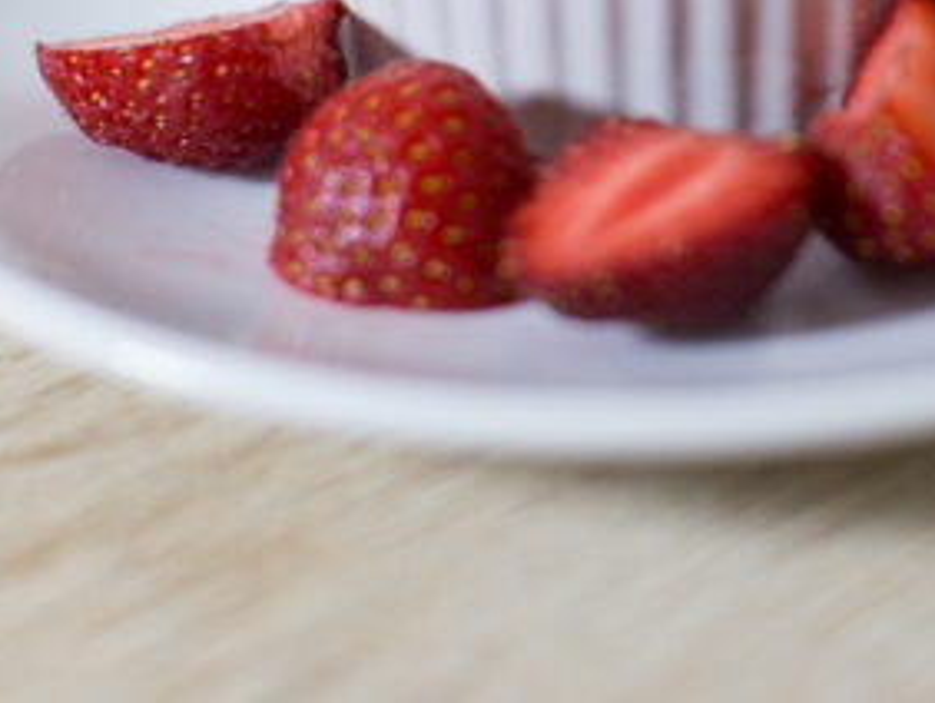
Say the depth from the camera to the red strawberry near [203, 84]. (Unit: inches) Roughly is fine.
Roughly 14 in.
